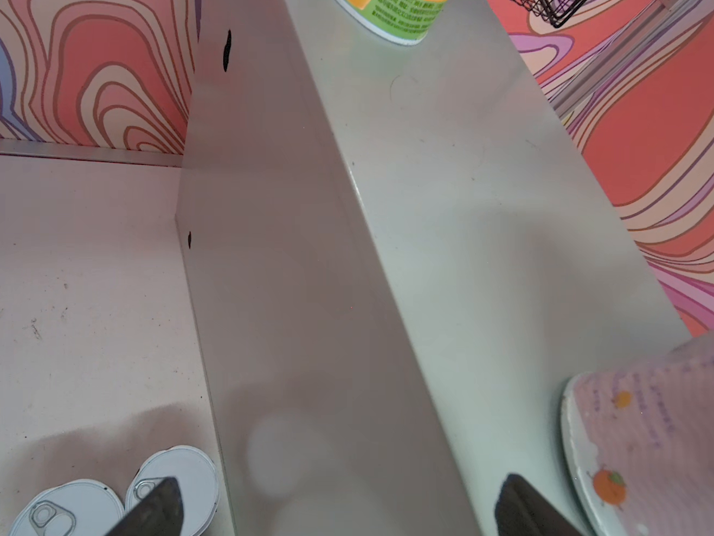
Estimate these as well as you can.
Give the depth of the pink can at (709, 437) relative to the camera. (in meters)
0.099 m.

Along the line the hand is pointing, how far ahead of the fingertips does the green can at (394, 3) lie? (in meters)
0.164 m.

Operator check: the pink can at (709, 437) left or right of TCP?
Right.

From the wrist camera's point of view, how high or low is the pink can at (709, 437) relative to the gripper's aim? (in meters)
Up by 0.010 m.

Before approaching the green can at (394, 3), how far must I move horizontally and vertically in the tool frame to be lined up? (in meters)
Right by 0.031 m, up by 0.127 m.

